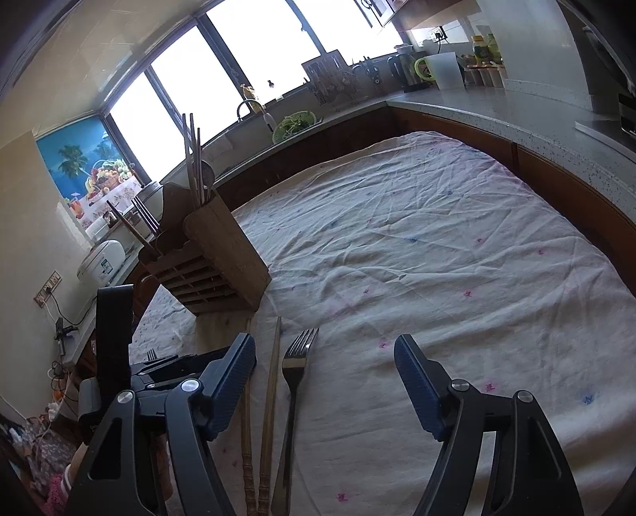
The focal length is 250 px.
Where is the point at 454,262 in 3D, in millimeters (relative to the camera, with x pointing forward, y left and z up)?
(204, -121, 9)

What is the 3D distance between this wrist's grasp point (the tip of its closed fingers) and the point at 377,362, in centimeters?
6.9

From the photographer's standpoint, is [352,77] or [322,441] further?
[352,77]

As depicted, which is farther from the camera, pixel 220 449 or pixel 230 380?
pixel 220 449

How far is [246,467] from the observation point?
14.4 centimetres

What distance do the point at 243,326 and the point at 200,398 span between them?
0.222m

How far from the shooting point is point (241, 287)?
278mm

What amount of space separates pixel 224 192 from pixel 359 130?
2.709 ft

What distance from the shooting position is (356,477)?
0.378 feet

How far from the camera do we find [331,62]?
1098 millimetres

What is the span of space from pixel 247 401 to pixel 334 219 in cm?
27.3

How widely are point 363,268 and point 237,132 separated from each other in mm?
1774

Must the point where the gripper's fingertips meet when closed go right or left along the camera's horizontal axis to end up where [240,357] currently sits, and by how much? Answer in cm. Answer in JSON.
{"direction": "left", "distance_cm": 3.7}

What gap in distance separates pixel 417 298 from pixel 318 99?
1.537 meters

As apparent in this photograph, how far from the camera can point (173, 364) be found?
0.634ft

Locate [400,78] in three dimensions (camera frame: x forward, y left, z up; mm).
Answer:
(904, -393, 985)

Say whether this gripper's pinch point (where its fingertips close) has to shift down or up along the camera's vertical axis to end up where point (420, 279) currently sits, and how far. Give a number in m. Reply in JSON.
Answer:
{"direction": "up", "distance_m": 0.030}

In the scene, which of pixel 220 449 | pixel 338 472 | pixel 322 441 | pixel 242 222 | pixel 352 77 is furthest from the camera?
pixel 352 77

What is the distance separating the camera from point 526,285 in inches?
5.80

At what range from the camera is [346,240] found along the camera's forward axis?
0.310 m

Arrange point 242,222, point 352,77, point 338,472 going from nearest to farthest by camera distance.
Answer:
1. point 338,472
2. point 242,222
3. point 352,77

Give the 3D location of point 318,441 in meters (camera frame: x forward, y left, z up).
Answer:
(0.145, 0.004, -0.122)

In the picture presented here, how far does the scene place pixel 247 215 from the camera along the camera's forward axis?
563 mm

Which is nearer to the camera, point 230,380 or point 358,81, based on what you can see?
point 230,380

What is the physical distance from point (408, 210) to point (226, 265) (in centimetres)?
23.1

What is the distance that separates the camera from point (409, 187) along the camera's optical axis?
336 millimetres

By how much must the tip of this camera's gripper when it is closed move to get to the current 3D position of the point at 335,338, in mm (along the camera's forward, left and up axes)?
(81, -9, -22)
